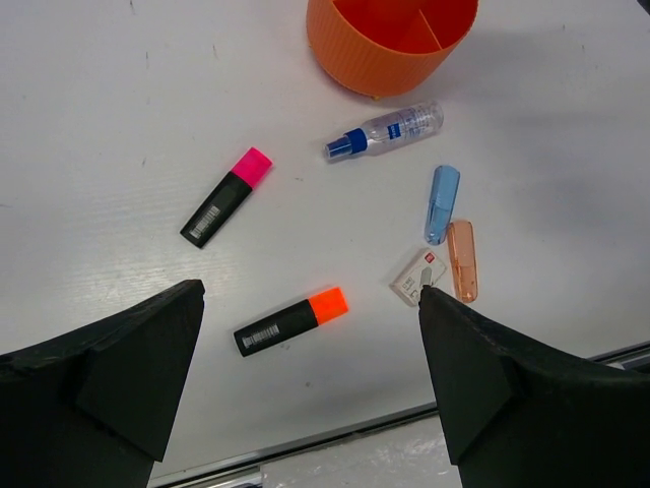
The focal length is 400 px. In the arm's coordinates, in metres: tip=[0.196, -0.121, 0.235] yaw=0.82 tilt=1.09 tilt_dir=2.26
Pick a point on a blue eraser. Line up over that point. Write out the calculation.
Blue eraser: pixel (445, 177)
Spot straight below the gripper: (257, 310)
Error right in the picture ≈ 0.186 m
Error up in the picture ≈ 0.139 m
Picture right, in the arm's axes = (cos(yaw), sin(yaw)) = (cos(0.82), sin(0.82)) = (0.682, 0.731)
Picture up, in the arm's axes = (-sin(yaw), cos(yaw)) = (-0.731, 0.682)
Move = error right * picture right + error up * picture up = 0.186 * (0.682, 0.731) + 0.139 * (-0.731, 0.682) = (0.025, 0.231) m
Target = tip + move = (0.196, -0.121) + (0.025, 0.231) = (0.221, 0.110) m
Distance to move = sqrt(0.025^2 + 0.231^2) = 0.232 m
Already lined up (within 0.02 m)? 0.232 >= 0.02, so no
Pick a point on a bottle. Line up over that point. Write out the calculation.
Bottle: pixel (396, 129)
Spot straight below the gripper: (257, 310)
Error right in the picture ≈ 0.125 m
Error up in the picture ≈ 0.177 m
Picture right, in the arm's axes = (cos(yaw), sin(yaw)) = (cos(0.82), sin(0.82)) = (0.682, 0.731)
Picture up, in the arm's axes = (-sin(yaw), cos(yaw)) = (-0.731, 0.682)
Move = error right * picture right + error up * picture up = 0.125 * (0.682, 0.731) + 0.177 * (-0.731, 0.682) = (-0.044, 0.212) m
Target = tip + move = (0.196, -0.121) + (-0.044, 0.212) = (0.152, 0.091) m
Distance to move = sqrt((-0.044)^2 + 0.212^2) = 0.217 m
Already lined up (within 0.02 m)? 0.217 >= 0.02, so no
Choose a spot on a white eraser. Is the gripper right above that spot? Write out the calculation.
White eraser: pixel (425, 269)
Spot straight below the gripper: (257, 310)
Error right in the picture ≈ 0.159 m
Error up in the picture ≈ 0.042 m
Picture right, in the arm's axes = (cos(yaw), sin(yaw)) = (cos(0.82), sin(0.82)) = (0.682, 0.731)
Picture up, in the arm's axes = (-sin(yaw), cos(yaw)) = (-0.731, 0.682)
Move = error right * picture right + error up * picture up = 0.159 * (0.682, 0.731) + 0.042 * (-0.731, 0.682) = (0.078, 0.145) m
Target = tip + move = (0.196, -0.121) + (0.078, 0.145) = (0.274, 0.024) m
Distance to move = sqrt(0.078^2 + 0.145^2) = 0.165 m
Lined up (within 0.02 m)? 0.165 >= 0.02, so no
